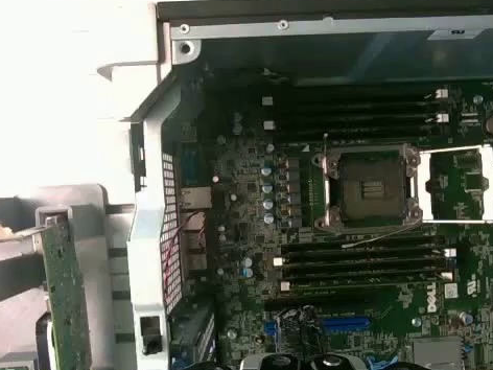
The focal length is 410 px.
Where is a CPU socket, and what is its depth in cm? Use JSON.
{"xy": [370, 183], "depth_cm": 36.0}
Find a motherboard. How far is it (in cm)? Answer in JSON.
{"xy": [360, 230], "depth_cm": 36.1}
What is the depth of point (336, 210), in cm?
35.7
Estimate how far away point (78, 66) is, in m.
0.37
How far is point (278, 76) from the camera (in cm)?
32.5
